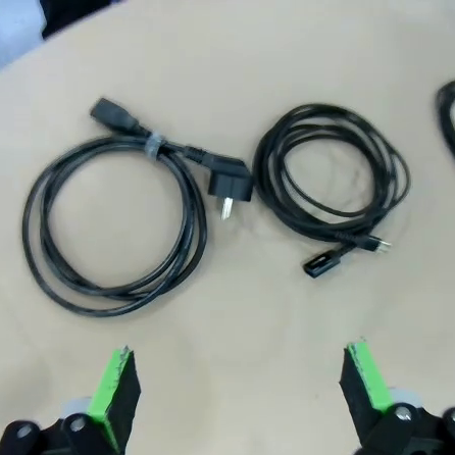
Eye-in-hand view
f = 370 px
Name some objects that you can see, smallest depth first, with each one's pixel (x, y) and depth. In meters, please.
1. coiled black power cable: [231, 180], 0.296 m
2. coiled black power cable: [273, 182], 0.331 m

